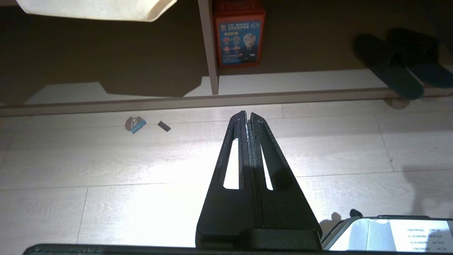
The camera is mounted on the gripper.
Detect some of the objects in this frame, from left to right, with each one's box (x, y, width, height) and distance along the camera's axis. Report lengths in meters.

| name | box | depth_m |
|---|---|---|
| red plastic case | [214, 0, 51, 67] | 0.618 |
| dark green slipper | [353, 34, 71, 66] | 0.698 |
| dark green slipper | [387, 28, 66, 60] | 0.717 |

